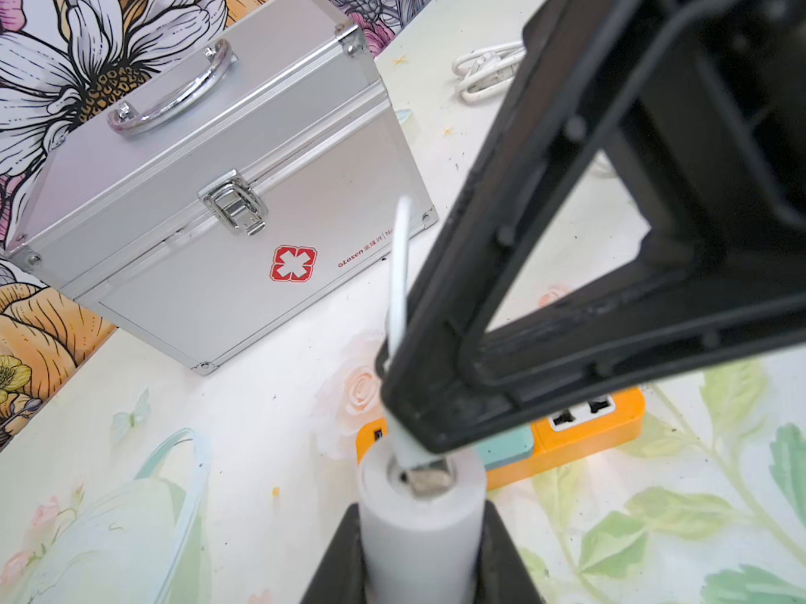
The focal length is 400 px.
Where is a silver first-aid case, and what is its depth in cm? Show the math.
Location: (211, 204)
Endpoints: (72, 297), (385, 89)
Apparent size = √((385 - 72)² + (297 - 89)²) = 376 px
Actual size ≈ 24.7 cm
Distance = focal length × actual size / apparent size = 400 × 24.7 / 376 = 26.3 cm
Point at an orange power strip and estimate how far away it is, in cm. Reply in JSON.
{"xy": [597, 425], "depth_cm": 20.7}
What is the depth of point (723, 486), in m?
0.20
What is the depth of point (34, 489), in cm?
36.6
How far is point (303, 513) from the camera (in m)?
0.27
